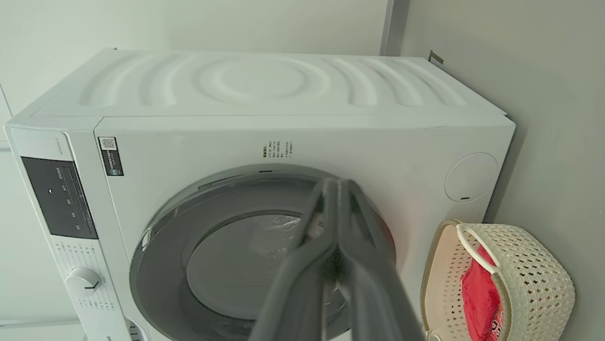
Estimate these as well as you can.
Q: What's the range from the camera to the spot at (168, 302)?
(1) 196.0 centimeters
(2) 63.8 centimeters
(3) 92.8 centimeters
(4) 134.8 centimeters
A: (2)
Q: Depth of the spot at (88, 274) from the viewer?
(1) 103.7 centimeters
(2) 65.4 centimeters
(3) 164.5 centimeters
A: (2)
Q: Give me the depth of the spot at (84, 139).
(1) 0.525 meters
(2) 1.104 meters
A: (1)
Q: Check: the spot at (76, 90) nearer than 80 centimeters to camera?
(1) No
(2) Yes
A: (2)
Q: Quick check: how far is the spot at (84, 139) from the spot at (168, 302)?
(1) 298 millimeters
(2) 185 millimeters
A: (1)
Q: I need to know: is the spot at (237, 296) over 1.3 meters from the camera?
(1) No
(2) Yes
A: (1)
